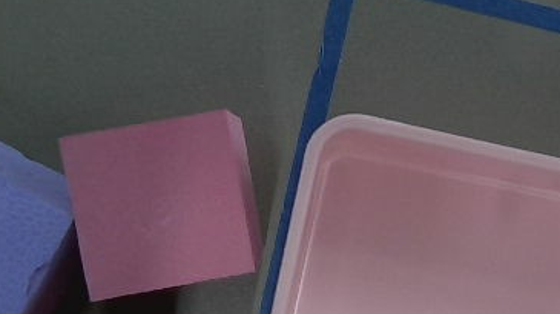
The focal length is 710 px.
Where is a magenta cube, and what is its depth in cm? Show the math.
Position in the image: (160, 189)
Edge pixels: (148, 123), (178, 286)
Apparent size = √((178 - 148)² + (286 - 123)²) = 166 px
Actual size ≈ 5.7 cm
Distance from the camera = focal length · actual size / apparent size = 710 · 5.7 / 166 = 24.4 cm
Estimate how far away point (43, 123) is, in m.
0.298
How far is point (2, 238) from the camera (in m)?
0.243
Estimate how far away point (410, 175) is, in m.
0.311
